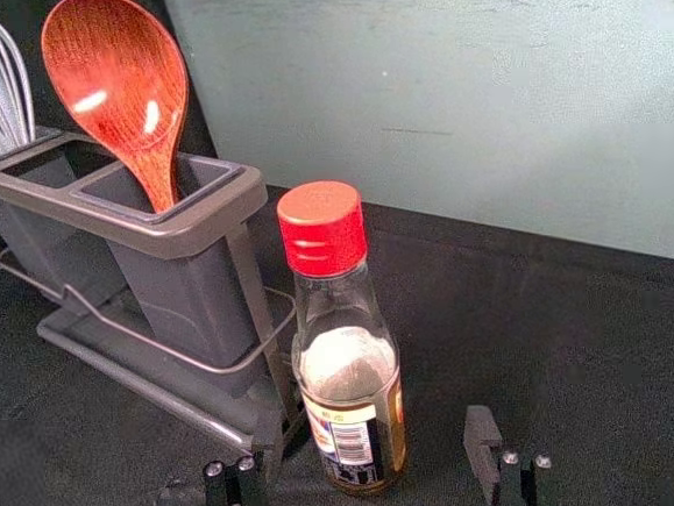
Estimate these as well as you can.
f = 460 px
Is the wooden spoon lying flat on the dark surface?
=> No, the wooden spoon is standing in the utensil holder.
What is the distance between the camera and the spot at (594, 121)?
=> 24.6 inches.
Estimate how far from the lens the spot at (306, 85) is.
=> 32.8 inches.
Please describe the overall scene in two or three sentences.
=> A glass bottle with a red cap and a barcode on its label stands on a dark surface, between the two black jaws of a gripper. To its left is a dark utensil holder containing a reddish-brown wooden spoon, with part of a whisk visible at the edge of the view. A plain, pale grey-green panel forms the background.
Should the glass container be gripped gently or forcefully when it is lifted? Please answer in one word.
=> Gently
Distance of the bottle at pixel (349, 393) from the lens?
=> 7.4 inches.
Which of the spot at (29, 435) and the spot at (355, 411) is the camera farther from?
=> The spot at (29, 435).
